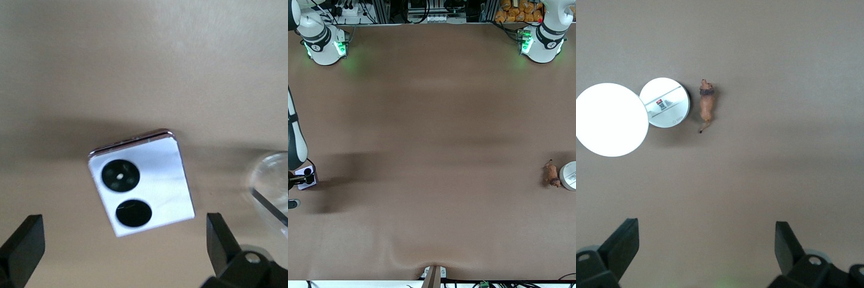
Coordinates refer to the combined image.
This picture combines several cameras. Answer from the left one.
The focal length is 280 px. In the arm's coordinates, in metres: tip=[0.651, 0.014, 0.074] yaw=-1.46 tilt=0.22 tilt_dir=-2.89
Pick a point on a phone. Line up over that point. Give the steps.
Phone: at (140, 190)
Where the gripper would land: (126, 165)
Error right in the image ≈ 0.011 m
Error up in the image ≈ -0.024 m
Image right, in the arm's axes = (cos(yaw), sin(yaw)) = (cos(-1.46), sin(-1.46)) = (0.111, -0.994)
Image up, in the arm's axes = (-sin(yaw), cos(yaw)) = (0.994, 0.111)
Move = error right × image right + error up × image up = 0.011 × (0.111, -0.994) + (-0.024) × (0.994, 0.111) = (-0.023, -0.014) m
Goal = tip + move = (0.651, 0.014) + (-0.023, -0.014) = (0.628, 0.000) m
Length of the move = √((-0.023)² + (-0.014)²) = 0.027 m
Already lined up (within 0.02 m)? 0.027 ≥ 0.02, so no
